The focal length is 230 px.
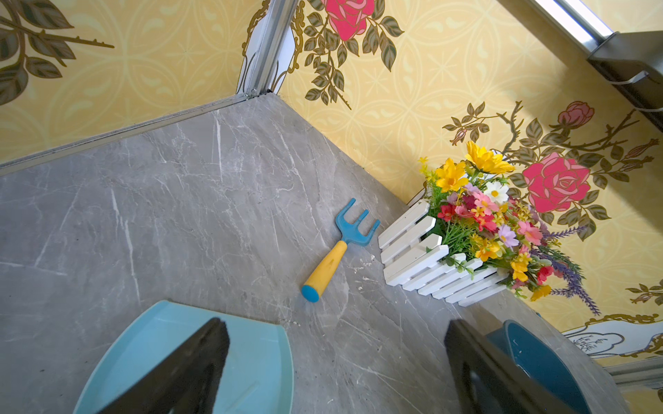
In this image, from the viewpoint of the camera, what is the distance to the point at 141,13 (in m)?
0.275

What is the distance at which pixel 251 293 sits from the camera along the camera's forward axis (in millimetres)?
260

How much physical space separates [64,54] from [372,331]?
455mm

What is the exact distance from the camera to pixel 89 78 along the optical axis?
0.269m

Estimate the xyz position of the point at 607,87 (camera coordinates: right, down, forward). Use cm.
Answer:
(46.5, -18.0, 39.1)

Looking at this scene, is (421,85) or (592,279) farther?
(592,279)

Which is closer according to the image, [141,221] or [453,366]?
[453,366]

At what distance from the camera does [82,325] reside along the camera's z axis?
0.180 metres

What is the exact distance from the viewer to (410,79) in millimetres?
476

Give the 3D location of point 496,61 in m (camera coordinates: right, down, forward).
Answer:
(0.297, -0.239, 0.421)

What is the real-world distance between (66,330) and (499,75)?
649 mm

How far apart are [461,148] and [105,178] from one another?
593 millimetres

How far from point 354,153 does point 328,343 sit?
418 mm

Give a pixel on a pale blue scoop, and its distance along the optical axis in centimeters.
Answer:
[251, 358], 22.2 centimeters

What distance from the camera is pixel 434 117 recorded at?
0.495 metres

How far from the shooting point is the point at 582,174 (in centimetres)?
45.9

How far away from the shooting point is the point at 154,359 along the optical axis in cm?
18.7

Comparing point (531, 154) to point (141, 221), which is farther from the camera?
point (531, 154)
